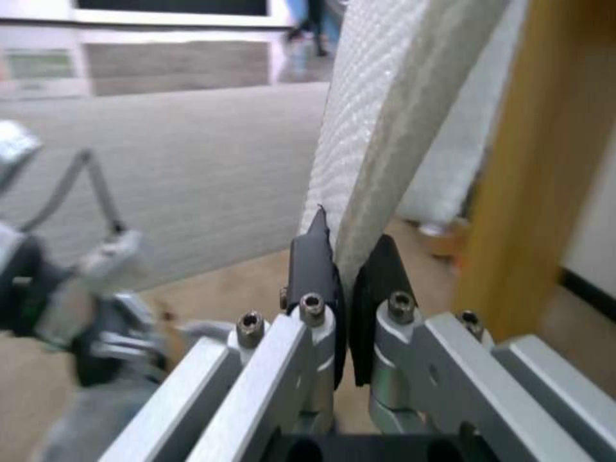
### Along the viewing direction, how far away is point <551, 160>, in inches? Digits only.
20.0

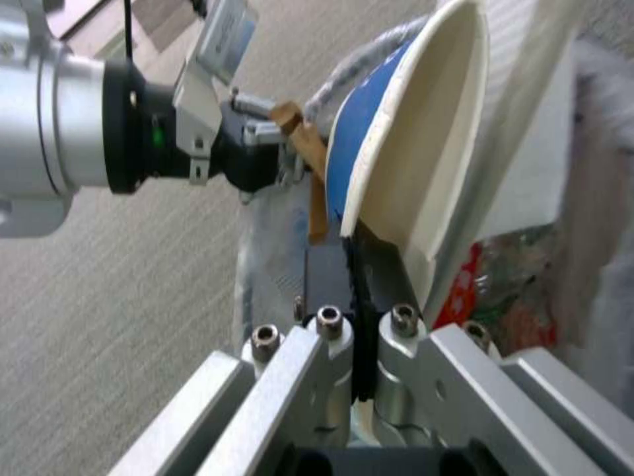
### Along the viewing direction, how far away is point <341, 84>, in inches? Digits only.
8.4

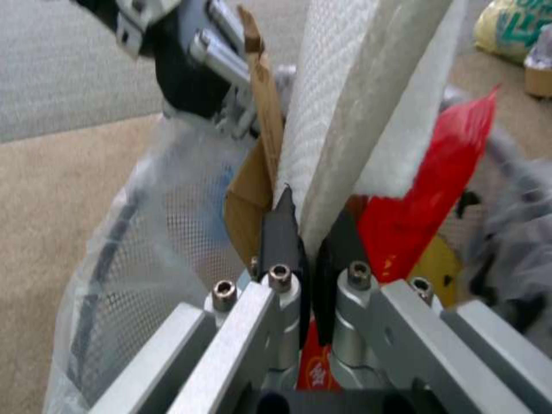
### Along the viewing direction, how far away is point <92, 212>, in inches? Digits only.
20.8

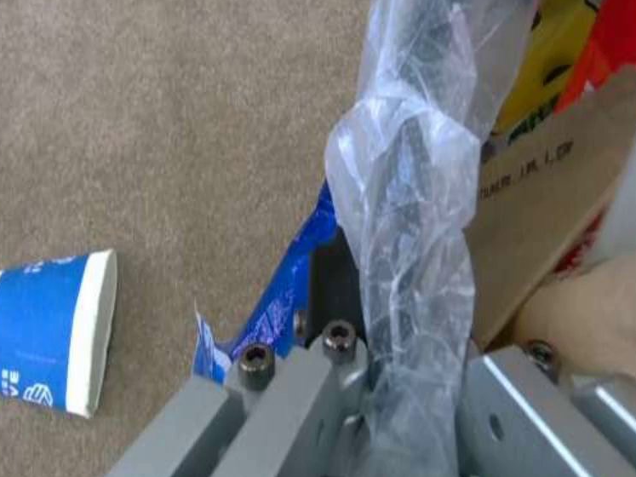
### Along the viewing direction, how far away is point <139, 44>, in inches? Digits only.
18.6

